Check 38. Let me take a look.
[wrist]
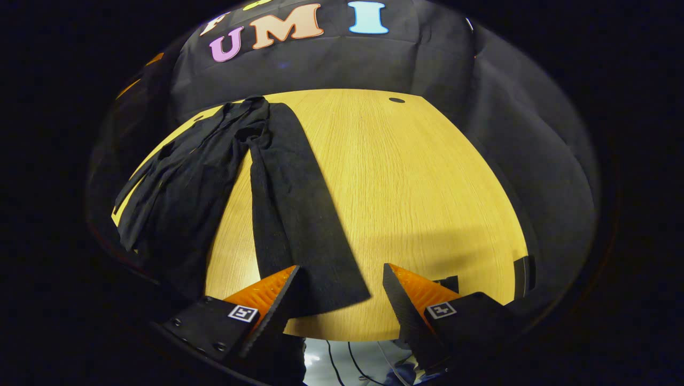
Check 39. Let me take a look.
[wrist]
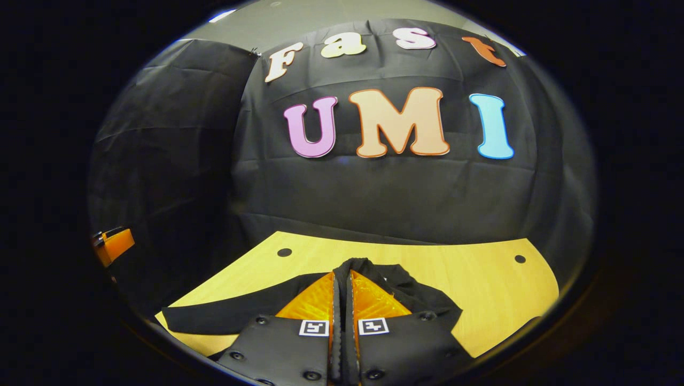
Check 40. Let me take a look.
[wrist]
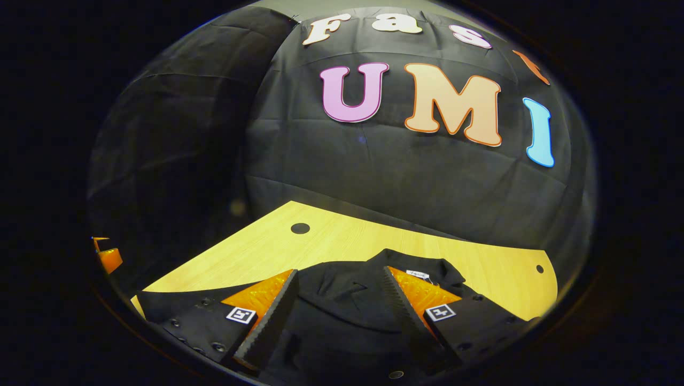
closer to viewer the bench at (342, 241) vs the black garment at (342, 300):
The black garment.
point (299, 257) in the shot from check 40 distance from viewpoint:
39.7 cm.
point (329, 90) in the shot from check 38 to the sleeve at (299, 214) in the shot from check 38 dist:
67.7 cm.
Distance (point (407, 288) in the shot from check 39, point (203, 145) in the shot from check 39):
108.4 cm.
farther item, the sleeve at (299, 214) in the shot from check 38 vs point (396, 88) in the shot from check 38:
Point (396, 88) in the shot from check 38.
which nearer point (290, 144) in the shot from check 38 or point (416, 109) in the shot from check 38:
Point (290, 144) in the shot from check 38.
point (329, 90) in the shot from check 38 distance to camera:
58.1 cm.
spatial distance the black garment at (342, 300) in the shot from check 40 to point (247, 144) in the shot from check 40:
100.8 cm.
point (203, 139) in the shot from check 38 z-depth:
35.8 cm.
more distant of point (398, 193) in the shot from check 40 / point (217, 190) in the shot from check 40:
Point (217, 190) in the shot from check 40.
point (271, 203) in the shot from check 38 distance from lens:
22.5 cm.
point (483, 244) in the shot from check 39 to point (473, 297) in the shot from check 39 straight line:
32.4 cm.
